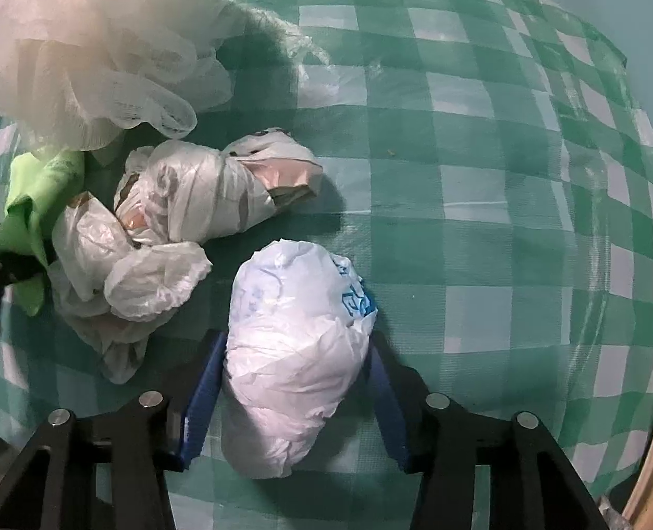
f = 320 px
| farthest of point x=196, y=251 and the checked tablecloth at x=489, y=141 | The checked tablecloth at x=489, y=141. |
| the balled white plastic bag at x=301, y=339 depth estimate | 9.7 centimetres. |
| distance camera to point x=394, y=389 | 8.6 centimetres. |
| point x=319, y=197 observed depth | 14.2 centimetres. |
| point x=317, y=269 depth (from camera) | 11.0 centimetres. |
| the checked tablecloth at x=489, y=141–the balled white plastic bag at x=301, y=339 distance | 13.4 centimetres. |
